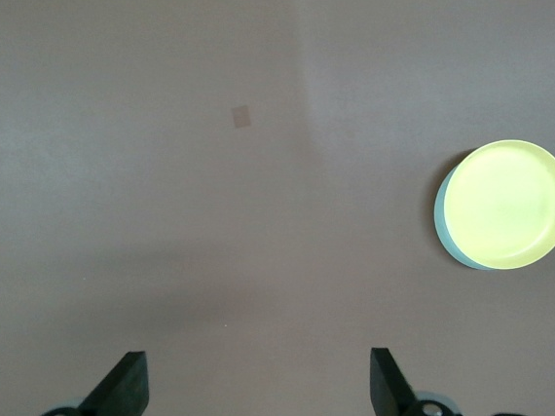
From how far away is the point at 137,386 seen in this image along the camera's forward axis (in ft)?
0.462

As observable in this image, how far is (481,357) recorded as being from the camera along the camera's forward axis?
0.587 m

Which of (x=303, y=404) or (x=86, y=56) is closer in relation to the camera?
(x=86, y=56)

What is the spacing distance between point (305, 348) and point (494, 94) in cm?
47.8

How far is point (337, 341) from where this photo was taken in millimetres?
588

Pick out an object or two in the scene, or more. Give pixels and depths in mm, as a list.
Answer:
- yellow plate [508,203]: 552 mm
- green plate [441,219]: 548 mm

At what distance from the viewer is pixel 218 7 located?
54.4 cm

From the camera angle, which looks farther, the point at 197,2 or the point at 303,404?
the point at 303,404

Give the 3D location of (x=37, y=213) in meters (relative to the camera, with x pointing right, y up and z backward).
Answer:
(-0.364, -0.009, -0.574)

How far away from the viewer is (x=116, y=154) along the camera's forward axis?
0.565m

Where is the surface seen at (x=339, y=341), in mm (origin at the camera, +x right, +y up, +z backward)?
(97, -210, -587)

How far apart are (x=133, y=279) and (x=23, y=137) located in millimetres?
265

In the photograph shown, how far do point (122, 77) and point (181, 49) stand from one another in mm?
96

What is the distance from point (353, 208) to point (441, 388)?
0.326 m

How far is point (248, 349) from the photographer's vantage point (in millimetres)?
590

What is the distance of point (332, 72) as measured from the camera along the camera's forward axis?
1.806ft

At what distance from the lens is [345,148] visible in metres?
0.560

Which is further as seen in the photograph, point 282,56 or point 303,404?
point 303,404
